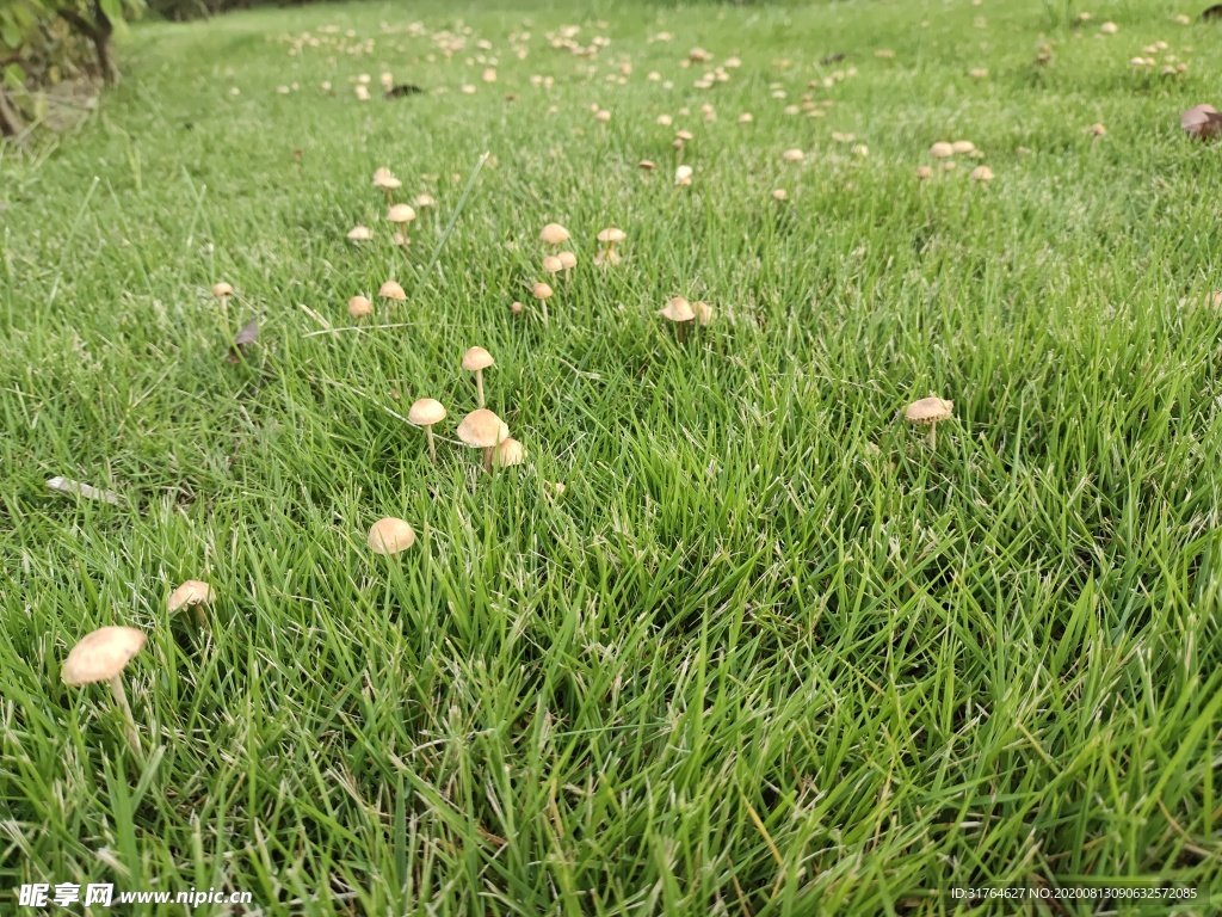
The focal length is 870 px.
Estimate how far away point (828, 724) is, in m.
0.300
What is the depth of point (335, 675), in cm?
32.6
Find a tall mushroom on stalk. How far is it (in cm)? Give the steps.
Pixel: (106, 668)
Opposite edges: (94, 631), (139, 758)
Size in the image = √((139 - 94)² + (758 - 631)²) = 135 px
Real size ≈ 4.5 cm
Depth = focal length × real size / size in the image = 870 × 4.5 / 135 = 29.0 cm
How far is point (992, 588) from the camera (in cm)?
35.6
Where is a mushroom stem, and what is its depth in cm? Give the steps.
Pixel: (125, 717)
Opposite edges: (113, 676), (140, 759)
Size in the image = √((140 - 113)² + (759 - 676)²) = 87 px
Real size ≈ 2.9 cm
Depth = focal length × real size / size in the image = 870 × 2.9 / 87 = 29.0 cm
